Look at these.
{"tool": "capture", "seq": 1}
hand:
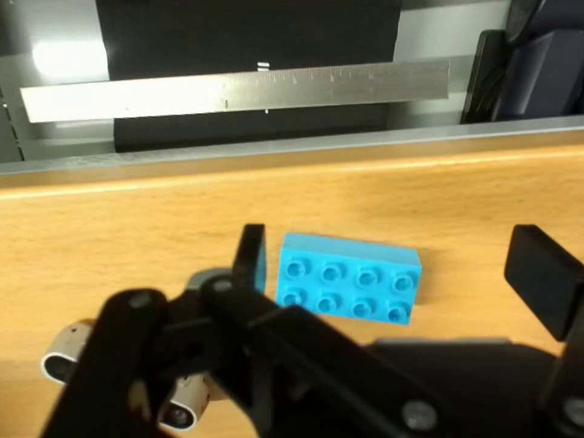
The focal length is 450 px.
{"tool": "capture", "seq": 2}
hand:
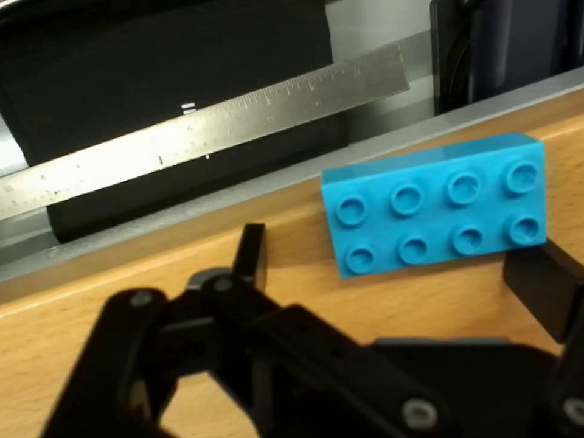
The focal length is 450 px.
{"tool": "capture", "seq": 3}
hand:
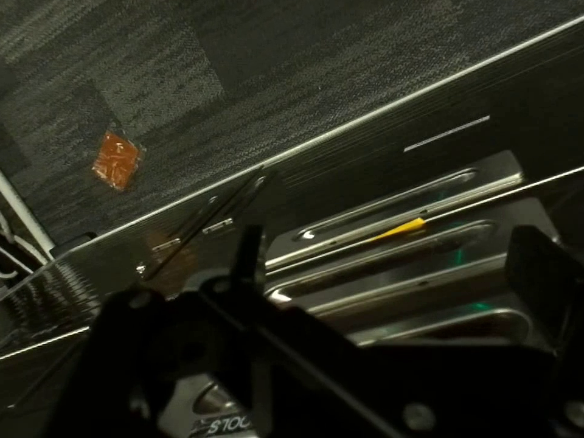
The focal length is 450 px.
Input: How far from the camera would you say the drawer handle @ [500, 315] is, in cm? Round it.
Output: 18 centimetres.
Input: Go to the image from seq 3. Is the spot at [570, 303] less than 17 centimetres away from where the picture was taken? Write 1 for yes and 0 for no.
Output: 1
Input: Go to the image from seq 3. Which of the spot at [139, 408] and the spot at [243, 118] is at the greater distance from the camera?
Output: The spot at [243, 118].
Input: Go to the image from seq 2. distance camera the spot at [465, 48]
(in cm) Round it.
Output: 26 centimetres.
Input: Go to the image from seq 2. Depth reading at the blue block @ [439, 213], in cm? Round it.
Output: 13 centimetres.
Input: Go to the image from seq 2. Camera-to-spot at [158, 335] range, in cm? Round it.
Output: 10 centimetres.
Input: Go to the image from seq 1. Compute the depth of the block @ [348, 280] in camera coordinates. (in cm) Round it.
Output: 21 centimetres.
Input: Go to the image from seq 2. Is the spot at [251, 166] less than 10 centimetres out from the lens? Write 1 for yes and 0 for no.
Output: 0
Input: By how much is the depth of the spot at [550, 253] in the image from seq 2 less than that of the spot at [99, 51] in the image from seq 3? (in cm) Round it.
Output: 99 centimetres.
